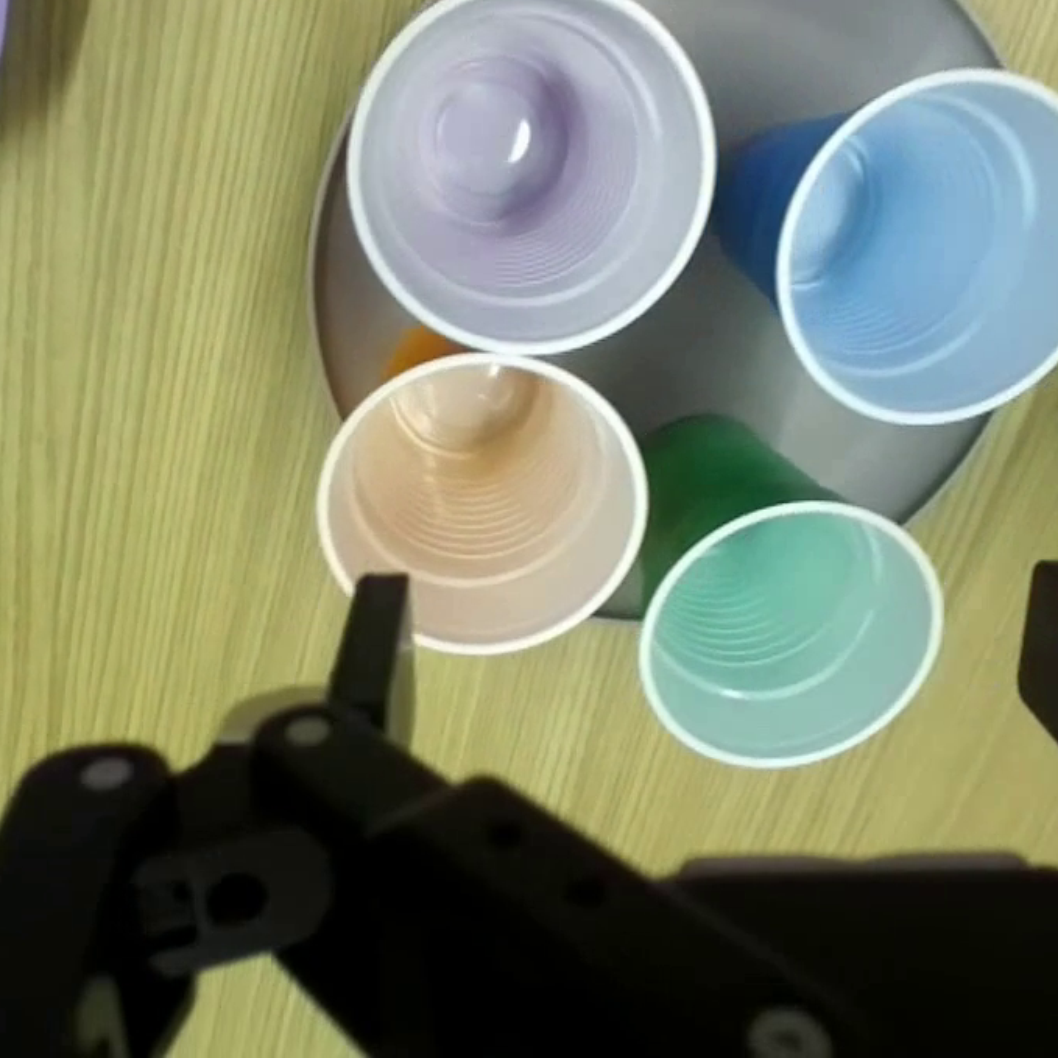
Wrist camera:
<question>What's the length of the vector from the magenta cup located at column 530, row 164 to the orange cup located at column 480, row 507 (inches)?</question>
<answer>4.7</answer>
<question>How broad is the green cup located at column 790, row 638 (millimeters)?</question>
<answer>86</answer>
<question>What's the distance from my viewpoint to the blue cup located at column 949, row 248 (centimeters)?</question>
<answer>36.7</answer>
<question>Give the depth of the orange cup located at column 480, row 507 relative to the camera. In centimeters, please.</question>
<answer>39.6</answer>
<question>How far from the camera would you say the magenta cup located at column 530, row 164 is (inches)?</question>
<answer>15.6</answer>
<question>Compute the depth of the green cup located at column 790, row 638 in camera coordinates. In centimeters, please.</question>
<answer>39.4</answer>
